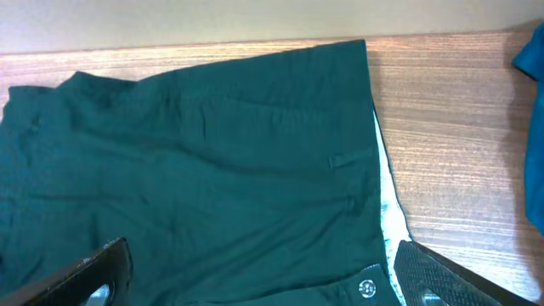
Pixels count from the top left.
Q: If you had to point to where the blue garment at [529, 59] isn't, would you point left or right of centre?
A: left
Q: Suppose the blue garment at [529, 59] moved straight down the image without any sideways drift. Would it end up in the right half of the frame?
A: yes
